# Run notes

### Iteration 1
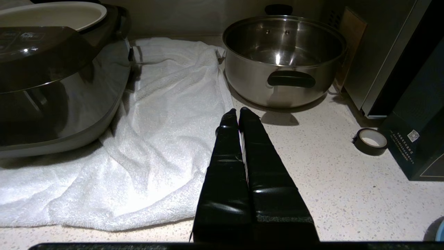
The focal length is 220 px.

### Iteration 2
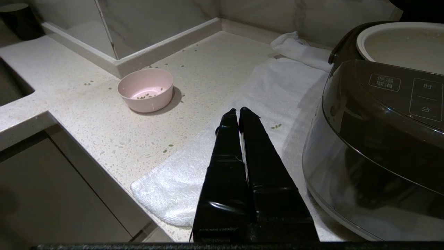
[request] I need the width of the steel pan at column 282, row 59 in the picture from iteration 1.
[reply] Edge to edge, the steel pan at column 282, row 59 in the picture from iteration 1 spans 218 millimeters.
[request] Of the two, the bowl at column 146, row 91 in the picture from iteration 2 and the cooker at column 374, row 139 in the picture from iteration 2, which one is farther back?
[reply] Of the bowl at column 146, row 91 in the picture from iteration 2 and the cooker at column 374, row 139 in the picture from iteration 2, the one farther from the camera is the bowl.
